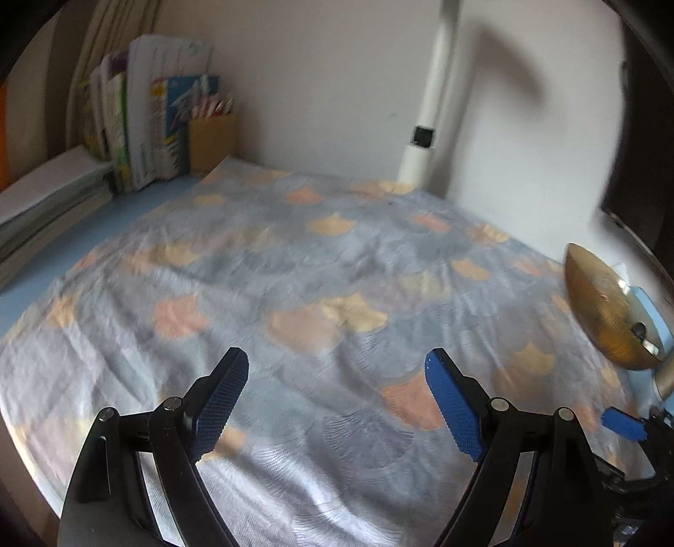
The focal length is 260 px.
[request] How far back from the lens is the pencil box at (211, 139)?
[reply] 390 millimeters
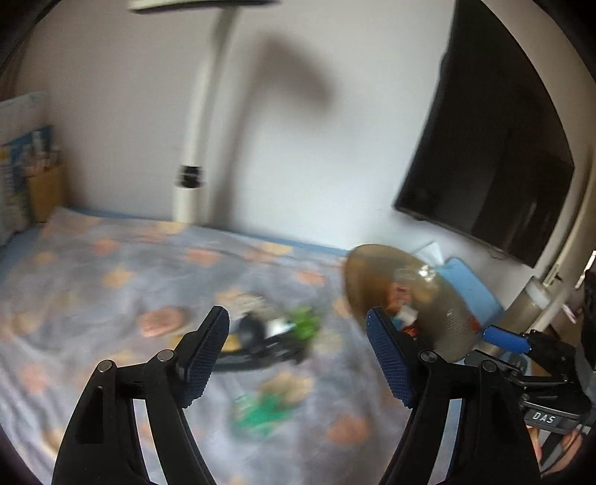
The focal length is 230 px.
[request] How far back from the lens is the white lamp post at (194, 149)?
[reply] 290 millimeters
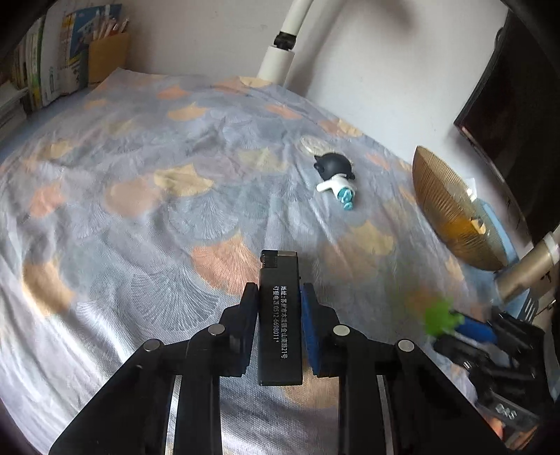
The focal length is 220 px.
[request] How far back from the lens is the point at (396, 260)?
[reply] 199 millimeters
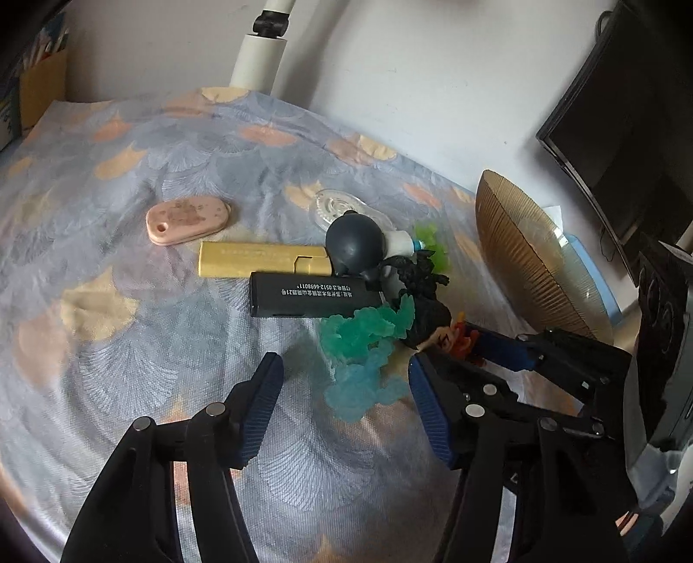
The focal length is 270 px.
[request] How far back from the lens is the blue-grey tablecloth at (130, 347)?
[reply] 97 millimeters
